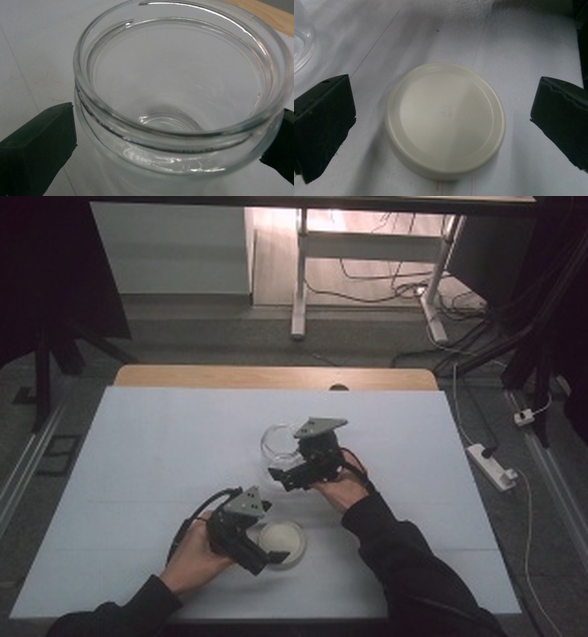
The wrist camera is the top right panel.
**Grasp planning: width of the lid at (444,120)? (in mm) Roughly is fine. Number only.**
82

